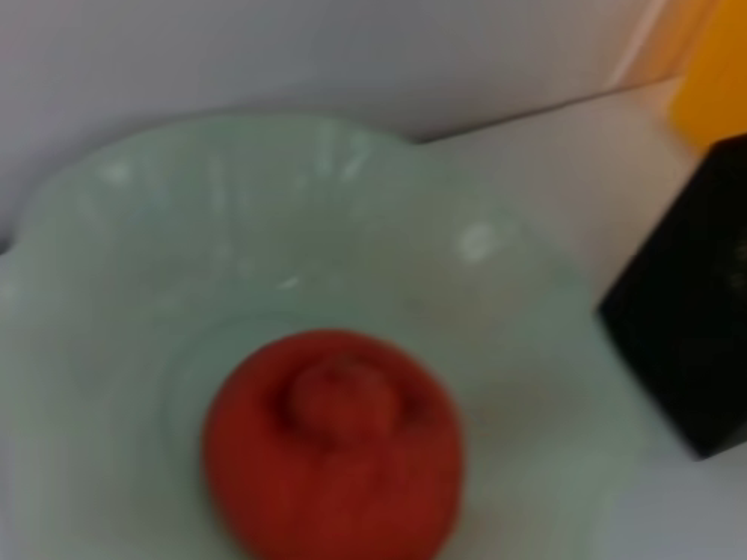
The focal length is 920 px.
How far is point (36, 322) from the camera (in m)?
0.323
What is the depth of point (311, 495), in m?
0.272
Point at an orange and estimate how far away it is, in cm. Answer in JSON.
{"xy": [337, 458], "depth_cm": 27.3}
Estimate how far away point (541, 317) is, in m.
0.339
